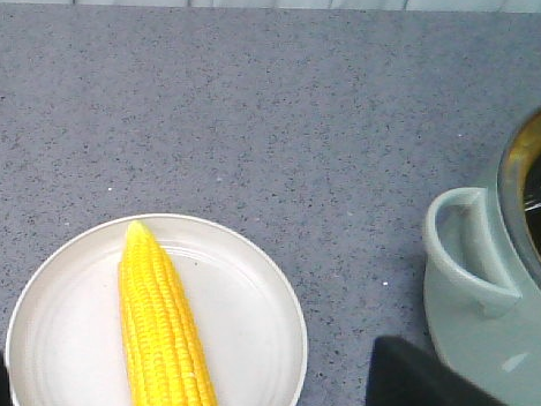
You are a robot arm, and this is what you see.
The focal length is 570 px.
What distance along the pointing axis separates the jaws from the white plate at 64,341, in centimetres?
Approximately 24.2 centimetres.
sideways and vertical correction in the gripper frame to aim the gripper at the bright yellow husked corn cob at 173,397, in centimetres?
Left 0.6 centimetres / down 13.2 centimetres.
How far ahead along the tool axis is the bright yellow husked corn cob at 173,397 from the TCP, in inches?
Approximately 6.6 inches.
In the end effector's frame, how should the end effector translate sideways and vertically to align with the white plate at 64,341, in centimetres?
Left 8.2 centimetres / down 14.0 centimetres.
